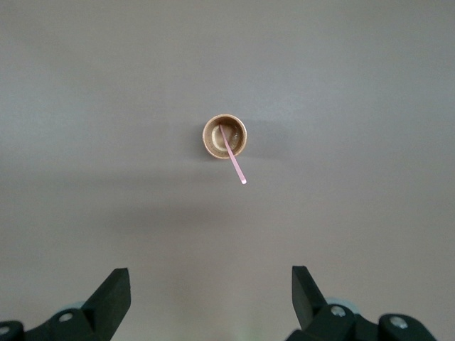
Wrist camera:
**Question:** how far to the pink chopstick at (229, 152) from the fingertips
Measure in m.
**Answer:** roughly 0.364 meters

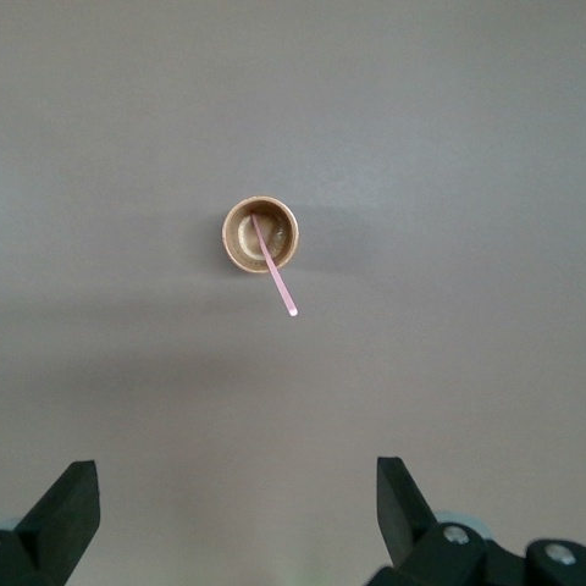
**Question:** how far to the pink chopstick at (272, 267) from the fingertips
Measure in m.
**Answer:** roughly 0.353 meters

